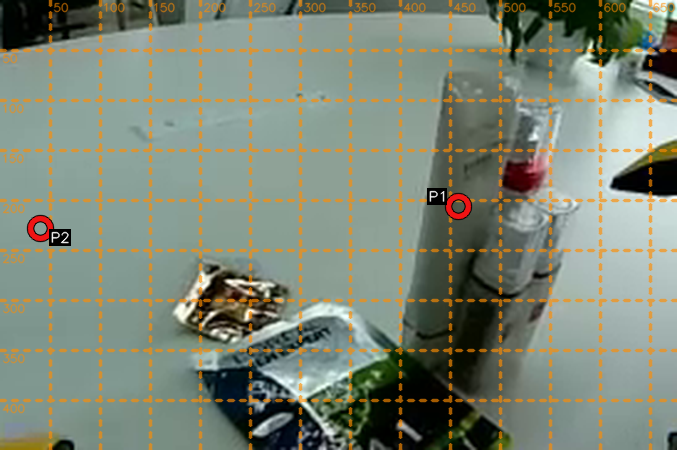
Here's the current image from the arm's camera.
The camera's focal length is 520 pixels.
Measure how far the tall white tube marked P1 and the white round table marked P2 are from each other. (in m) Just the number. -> 0.354
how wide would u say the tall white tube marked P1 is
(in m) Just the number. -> 0.033
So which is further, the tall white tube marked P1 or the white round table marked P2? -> white round table
